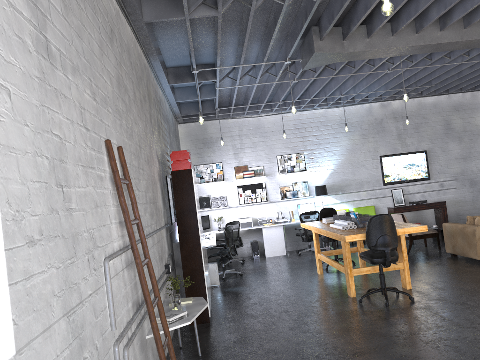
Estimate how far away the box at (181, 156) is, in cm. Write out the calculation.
Edges: (170, 156), (190, 154)
True size ≈ 27.7 cm
Size in the image = √((190 - 170)² + (156 - 154)²) = 20 px
Focal length ≈ 420 px
Distance from the camera = focal length × true size / size in the image = 420 × 27.7 / 20 = 581.7 cm
